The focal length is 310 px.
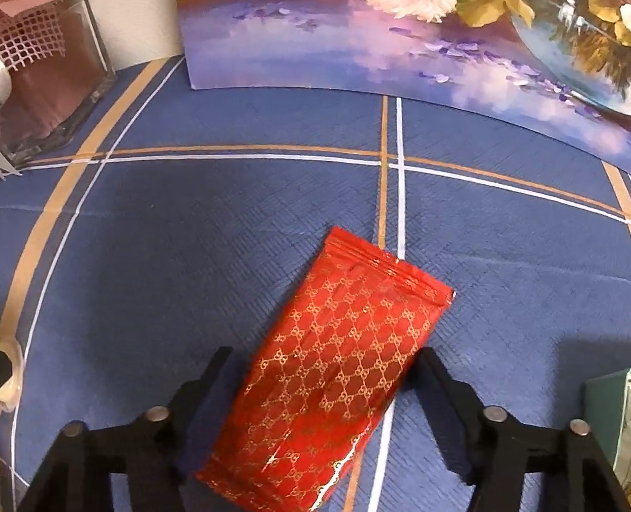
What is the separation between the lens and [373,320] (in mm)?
118

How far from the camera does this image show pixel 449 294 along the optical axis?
0.404 feet

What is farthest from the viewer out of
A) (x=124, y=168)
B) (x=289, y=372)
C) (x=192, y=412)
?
(x=124, y=168)

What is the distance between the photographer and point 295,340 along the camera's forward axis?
0.116 m

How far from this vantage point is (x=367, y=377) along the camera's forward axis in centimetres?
10.8

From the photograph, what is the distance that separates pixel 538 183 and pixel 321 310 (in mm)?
162

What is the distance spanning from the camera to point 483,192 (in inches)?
6.15

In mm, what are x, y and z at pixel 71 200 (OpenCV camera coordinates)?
(-172, -41, 168)

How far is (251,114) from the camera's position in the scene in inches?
7.50

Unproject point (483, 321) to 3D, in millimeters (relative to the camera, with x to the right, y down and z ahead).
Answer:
(75, 29, 123)

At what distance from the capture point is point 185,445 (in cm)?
6.3

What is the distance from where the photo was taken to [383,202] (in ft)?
0.503

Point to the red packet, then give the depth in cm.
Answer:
(333, 363), 11.1 cm

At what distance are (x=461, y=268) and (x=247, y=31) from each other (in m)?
0.201

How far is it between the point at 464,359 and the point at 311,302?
70 mm

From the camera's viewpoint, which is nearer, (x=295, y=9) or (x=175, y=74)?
(x=295, y=9)

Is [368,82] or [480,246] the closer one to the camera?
[480,246]

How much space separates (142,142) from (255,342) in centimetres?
16.5
